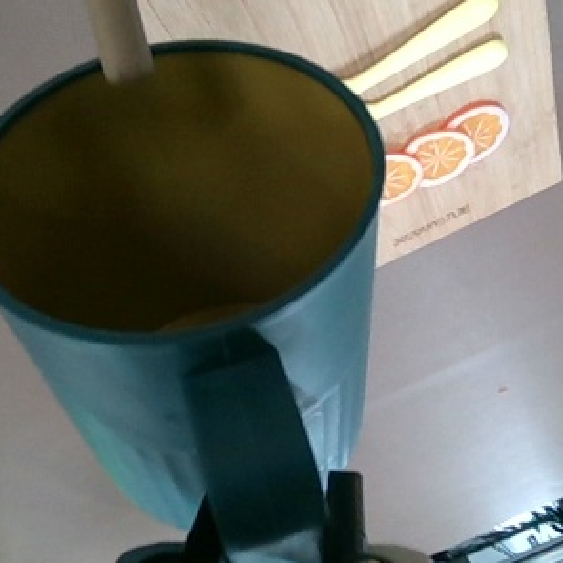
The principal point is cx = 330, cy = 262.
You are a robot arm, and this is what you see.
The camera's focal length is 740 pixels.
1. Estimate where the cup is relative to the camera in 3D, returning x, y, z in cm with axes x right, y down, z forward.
(-4.2, -0.7, 19.8)
